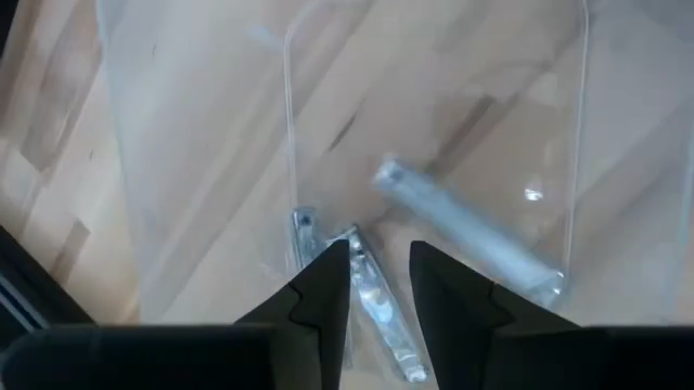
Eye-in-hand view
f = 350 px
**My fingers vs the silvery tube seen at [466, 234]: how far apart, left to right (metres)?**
0.039 to the right

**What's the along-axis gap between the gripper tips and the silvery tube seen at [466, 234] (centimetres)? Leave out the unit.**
3.7

